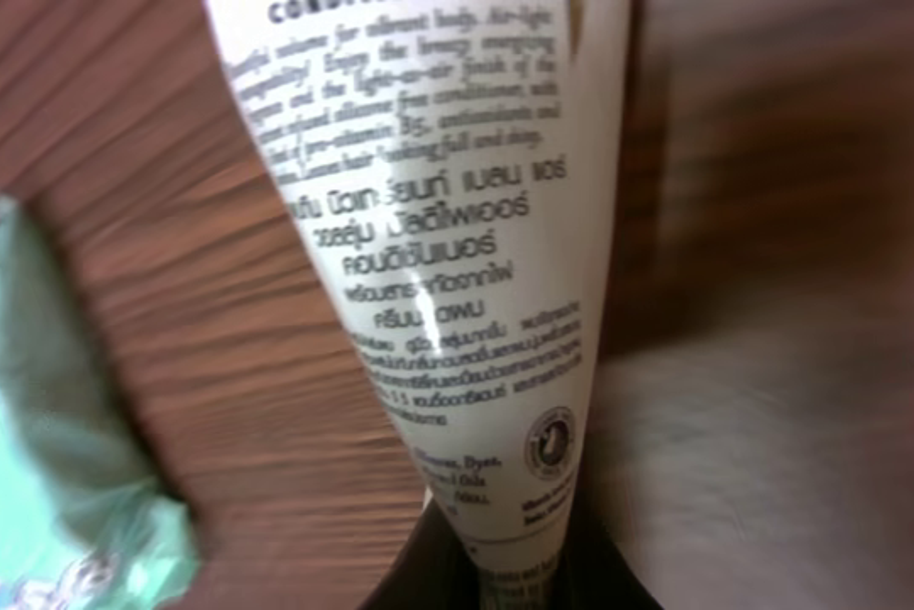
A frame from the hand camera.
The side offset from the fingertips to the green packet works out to 11.5 cm left.
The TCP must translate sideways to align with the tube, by 0.7 cm left.
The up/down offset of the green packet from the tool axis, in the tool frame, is 4.5 cm down.
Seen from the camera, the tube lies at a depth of 5.3 cm.
